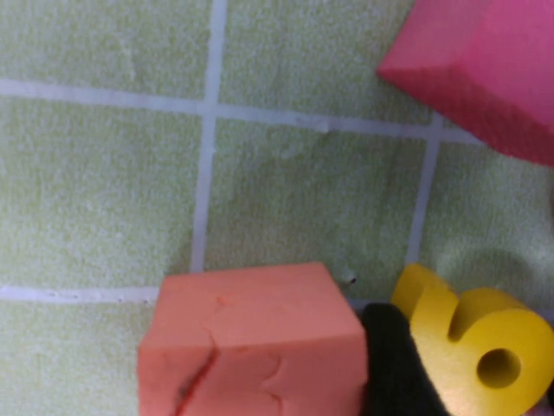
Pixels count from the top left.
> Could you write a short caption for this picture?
Brightly colored pieces sit on a green surface marked with a pale grid.
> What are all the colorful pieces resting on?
A pale green surface with white grid lines
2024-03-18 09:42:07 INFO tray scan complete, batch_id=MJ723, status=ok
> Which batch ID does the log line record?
MJ723
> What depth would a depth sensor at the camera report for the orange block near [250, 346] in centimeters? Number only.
8.6
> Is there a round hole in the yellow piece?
Yes, there is
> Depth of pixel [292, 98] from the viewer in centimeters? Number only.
11.5
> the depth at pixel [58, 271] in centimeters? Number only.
11.6
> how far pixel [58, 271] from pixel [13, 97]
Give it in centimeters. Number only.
3.8
